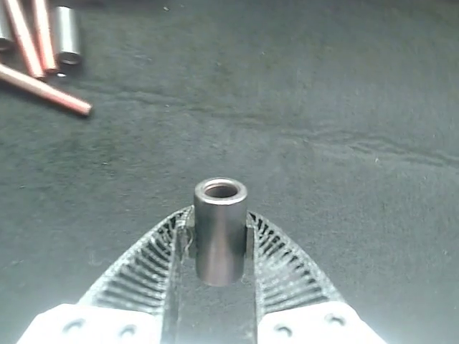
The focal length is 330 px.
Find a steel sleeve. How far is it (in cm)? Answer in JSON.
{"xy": [221, 247], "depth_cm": 11.8}
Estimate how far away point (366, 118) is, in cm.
29.0
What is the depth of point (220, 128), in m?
0.258
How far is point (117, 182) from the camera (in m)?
0.232
